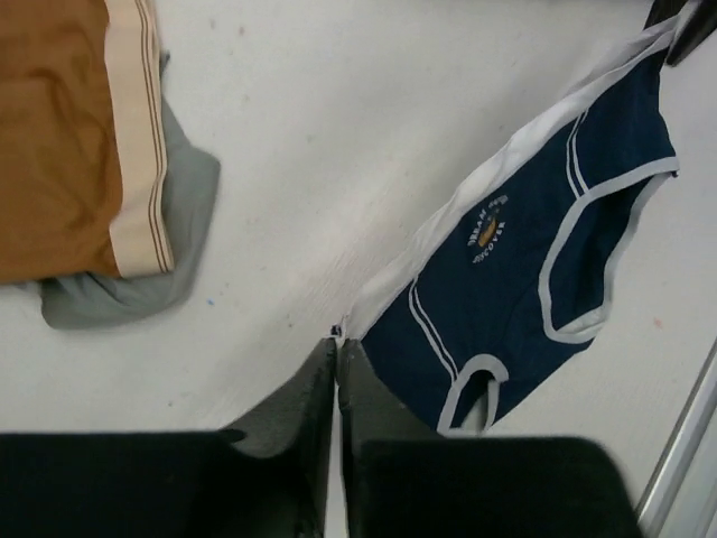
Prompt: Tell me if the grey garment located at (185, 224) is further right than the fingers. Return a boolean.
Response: false

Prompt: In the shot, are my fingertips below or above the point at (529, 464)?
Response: The fingertips appear above the point at (529, 464) in the shot.

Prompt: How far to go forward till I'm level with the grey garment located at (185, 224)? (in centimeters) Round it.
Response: Looks like 17 cm.

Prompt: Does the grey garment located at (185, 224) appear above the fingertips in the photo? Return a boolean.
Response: True.

